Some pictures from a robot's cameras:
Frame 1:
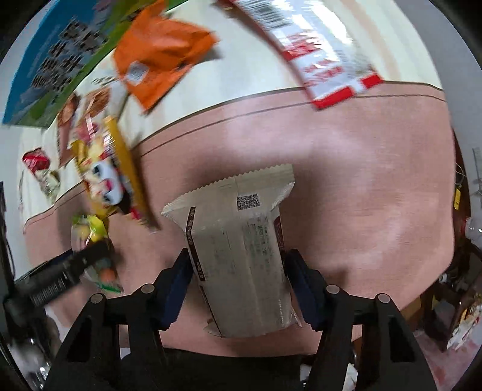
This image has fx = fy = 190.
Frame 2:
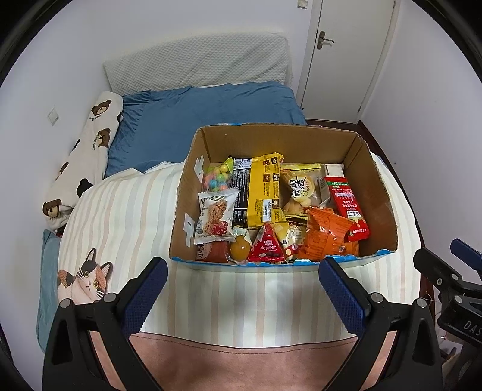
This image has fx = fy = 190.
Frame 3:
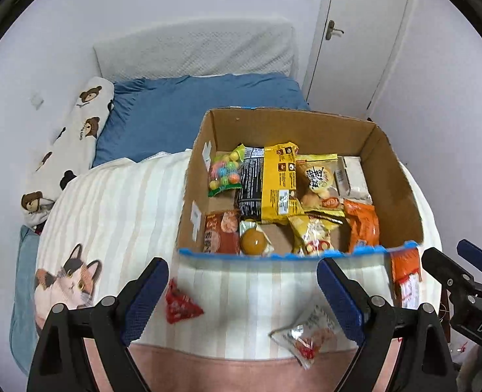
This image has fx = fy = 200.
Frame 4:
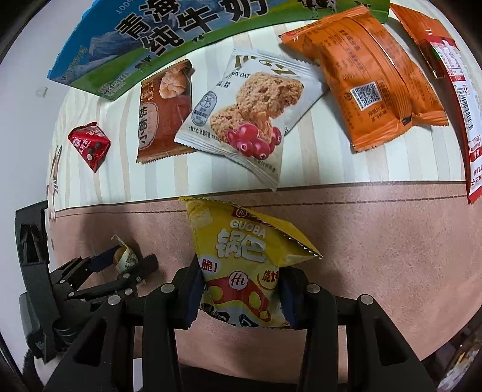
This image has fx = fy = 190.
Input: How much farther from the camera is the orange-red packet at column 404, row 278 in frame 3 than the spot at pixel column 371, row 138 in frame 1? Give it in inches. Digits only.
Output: 5.3
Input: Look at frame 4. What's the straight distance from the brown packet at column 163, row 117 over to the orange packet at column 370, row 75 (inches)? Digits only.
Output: 7.0
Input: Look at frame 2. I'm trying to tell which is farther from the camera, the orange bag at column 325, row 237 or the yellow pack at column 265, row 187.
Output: yellow pack
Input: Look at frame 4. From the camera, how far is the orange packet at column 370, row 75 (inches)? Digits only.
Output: 3.1
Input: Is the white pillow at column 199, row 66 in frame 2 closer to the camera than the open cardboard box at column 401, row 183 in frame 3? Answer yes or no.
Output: No.
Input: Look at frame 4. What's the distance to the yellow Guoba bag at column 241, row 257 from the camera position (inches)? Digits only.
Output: 3.7
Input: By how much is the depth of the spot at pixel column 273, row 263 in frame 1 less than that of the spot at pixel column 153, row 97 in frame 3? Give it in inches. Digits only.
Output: 37.9
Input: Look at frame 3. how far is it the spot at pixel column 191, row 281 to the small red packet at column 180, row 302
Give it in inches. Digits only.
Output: 1.5
